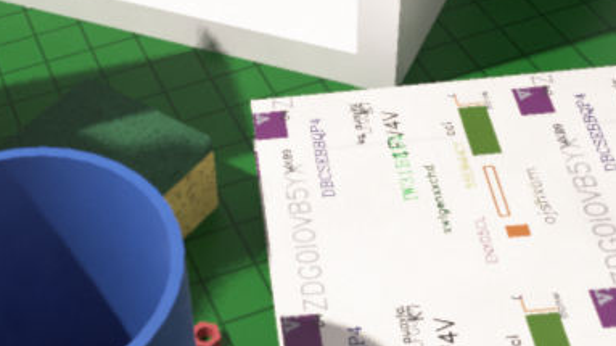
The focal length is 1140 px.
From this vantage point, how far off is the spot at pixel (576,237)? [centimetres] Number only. 39.2
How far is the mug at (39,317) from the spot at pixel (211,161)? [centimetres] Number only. 10.1
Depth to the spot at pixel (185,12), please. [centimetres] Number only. 49.1
